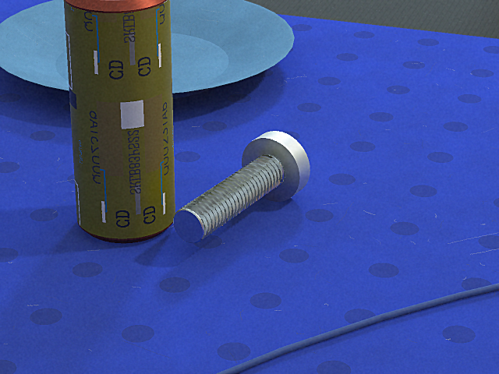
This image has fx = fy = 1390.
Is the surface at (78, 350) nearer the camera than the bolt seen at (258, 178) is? yes
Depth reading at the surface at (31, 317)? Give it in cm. 66.7 centimetres
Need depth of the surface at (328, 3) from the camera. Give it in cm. 354.0 centimetres
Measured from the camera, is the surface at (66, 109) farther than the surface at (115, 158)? yes
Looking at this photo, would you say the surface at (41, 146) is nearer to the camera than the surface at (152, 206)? no
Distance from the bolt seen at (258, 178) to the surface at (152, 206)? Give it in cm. 6.1 centimetres
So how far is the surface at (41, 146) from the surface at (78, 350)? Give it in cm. 22.9 centimetres
